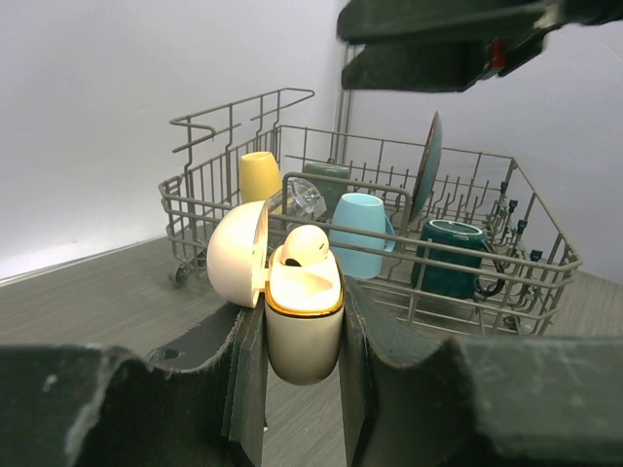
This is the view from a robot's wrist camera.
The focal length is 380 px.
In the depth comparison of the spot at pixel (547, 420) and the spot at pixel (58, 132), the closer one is the spot at pixel (547, 420).
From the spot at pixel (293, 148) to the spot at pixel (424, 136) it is 0.31m.
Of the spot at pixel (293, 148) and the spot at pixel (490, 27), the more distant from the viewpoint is the spot at pixel (293, 148).
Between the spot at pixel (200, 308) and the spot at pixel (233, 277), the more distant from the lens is the spot at pixel (200, 308).
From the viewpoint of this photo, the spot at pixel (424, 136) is 0.87m away.
